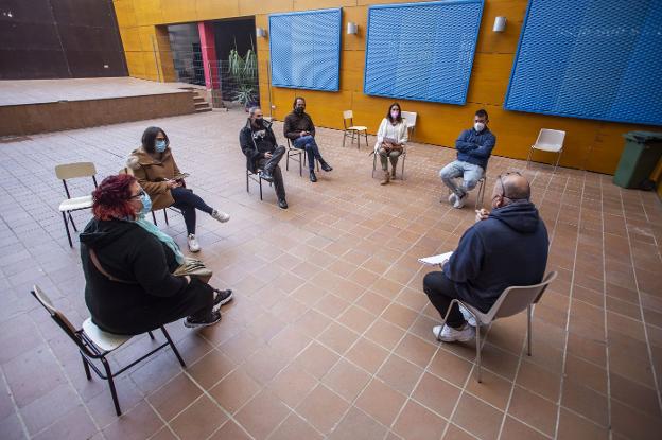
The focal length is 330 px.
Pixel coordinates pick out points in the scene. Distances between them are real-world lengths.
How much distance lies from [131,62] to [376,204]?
48.8ft

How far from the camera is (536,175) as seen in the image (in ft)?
19.9

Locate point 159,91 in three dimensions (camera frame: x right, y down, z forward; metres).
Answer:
(-5.69, -4.27, 10.96)

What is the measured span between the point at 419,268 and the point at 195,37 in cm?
1562

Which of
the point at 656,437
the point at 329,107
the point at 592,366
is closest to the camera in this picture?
the point at 656,437

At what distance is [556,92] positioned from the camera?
6035 mm

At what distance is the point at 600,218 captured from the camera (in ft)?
14.8

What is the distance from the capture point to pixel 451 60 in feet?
22.7

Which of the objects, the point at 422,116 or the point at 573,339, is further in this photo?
the point at 422,116

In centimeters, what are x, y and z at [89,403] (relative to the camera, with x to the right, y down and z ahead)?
(-146, 111, 199)

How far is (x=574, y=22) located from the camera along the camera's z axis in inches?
220

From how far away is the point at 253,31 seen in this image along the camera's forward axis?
45.9ft

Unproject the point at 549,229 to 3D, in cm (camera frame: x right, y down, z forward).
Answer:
(275, 12, 416)

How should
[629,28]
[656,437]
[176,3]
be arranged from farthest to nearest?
[176,3] > [629,28] > [656,437]

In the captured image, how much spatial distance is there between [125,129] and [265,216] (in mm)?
7076

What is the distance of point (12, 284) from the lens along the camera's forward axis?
297 cm

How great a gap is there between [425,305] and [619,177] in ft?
17.3

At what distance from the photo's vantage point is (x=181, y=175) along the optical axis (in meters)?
3.75

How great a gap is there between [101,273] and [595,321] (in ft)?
11.7

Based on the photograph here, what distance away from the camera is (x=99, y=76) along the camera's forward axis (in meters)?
13.8

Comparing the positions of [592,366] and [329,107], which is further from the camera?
[329,107]

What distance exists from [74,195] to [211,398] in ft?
14.1
